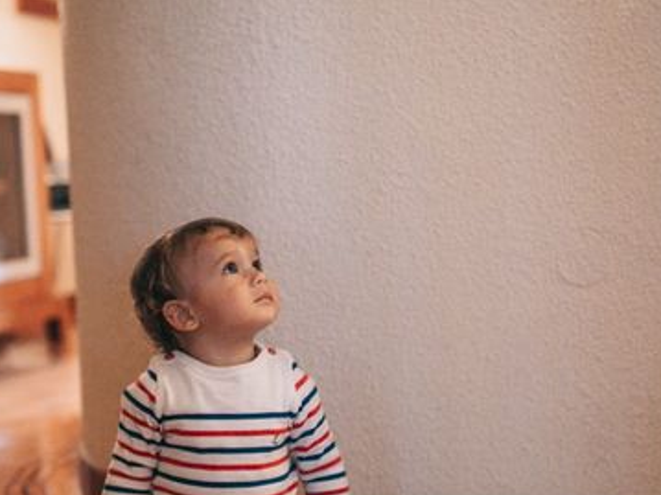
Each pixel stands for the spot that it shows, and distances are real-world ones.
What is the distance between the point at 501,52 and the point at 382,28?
18 cm

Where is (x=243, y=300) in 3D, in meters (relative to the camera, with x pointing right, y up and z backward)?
(-0.11, -0.07, -1.53)

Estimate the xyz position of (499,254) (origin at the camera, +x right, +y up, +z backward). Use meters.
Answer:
(0.25, -0.01, -1.86)

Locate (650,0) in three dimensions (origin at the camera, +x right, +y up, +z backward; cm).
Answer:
(44, 34, -180)

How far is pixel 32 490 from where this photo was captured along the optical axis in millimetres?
2363

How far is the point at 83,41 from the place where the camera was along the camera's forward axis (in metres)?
2.05

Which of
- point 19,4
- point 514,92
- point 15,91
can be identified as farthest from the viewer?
point 19,4

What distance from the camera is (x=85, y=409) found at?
2.18 m

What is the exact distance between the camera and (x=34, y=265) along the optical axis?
14.0 feet

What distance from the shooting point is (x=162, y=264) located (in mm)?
1560

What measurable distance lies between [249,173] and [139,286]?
1.35 ft

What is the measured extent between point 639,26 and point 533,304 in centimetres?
42

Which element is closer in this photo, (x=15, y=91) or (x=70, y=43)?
(x=70, y=43)

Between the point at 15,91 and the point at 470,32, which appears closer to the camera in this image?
the point at 470,32

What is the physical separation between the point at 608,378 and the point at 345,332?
0.39 meters

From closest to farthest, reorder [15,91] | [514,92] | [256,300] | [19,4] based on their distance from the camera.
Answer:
[256,300] → [514,92] → [15,91] → [19,4]

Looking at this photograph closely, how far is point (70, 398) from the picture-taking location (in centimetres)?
328

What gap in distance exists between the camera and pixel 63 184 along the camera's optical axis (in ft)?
15.4

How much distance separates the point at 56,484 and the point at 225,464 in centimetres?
98

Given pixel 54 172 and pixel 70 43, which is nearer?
pixel 70 43

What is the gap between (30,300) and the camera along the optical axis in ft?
13.8

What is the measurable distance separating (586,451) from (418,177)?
47 centimetres

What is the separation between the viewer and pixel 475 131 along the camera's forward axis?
185 cm
